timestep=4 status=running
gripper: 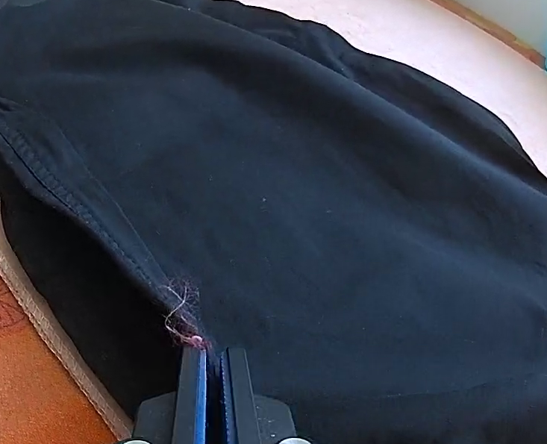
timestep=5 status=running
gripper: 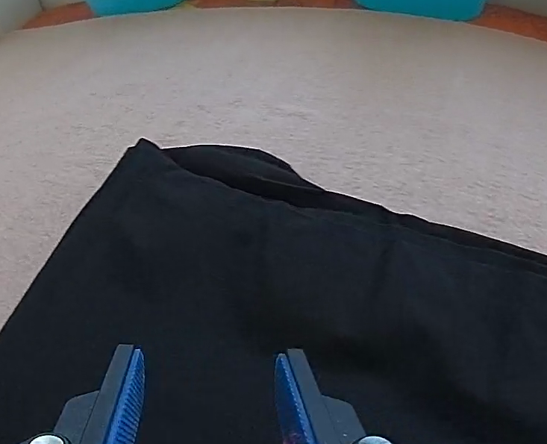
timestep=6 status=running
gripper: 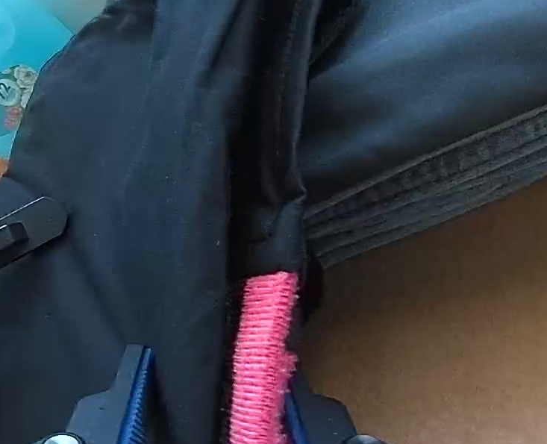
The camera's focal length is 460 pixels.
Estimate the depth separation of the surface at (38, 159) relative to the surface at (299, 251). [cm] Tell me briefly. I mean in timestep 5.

Something like 10.7 cm.

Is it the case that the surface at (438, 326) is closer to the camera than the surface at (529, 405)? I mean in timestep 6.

no

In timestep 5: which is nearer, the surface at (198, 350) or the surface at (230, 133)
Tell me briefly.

Pretty sure it's the surface at (198, 350).

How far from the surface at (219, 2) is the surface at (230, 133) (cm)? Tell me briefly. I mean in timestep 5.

Straight line: 25.9 cm.

